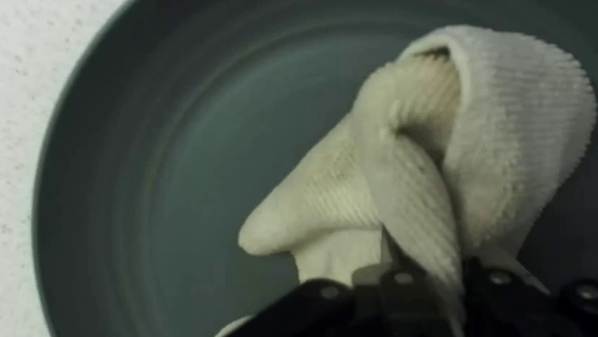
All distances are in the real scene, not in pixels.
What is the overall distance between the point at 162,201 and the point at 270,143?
0.053 m

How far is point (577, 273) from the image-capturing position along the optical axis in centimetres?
20.0

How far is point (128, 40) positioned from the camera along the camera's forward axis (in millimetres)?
200

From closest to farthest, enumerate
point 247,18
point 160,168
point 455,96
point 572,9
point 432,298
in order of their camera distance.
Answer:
point 432,298
point 455,96
point 572,9
point 247,18
point 160,168

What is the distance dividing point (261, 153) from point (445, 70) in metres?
0.095

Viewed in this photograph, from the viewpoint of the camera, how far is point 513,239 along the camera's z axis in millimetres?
153

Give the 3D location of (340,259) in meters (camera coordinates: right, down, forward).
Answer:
(0.014, 0.031, 0.176)

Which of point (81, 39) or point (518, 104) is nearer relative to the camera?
point (518, 104)

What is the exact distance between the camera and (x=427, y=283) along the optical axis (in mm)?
125

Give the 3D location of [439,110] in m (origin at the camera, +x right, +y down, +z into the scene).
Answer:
(0.037, -0.015, 0.139)

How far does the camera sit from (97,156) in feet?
0.703

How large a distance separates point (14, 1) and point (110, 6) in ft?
0.139

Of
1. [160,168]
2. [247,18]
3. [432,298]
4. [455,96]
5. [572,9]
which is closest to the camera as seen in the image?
[432,298]

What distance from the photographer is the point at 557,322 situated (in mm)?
99

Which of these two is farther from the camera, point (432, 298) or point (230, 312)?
point (230, 312)

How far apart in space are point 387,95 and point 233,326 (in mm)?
133

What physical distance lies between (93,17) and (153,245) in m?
0.097

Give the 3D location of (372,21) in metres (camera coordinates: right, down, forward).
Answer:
(0.027, -0.054, 0.197)

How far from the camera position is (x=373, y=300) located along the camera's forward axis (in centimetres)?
12.5

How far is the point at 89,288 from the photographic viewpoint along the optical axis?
224mm

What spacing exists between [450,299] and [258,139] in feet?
0.352

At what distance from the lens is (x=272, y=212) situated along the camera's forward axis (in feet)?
0.610
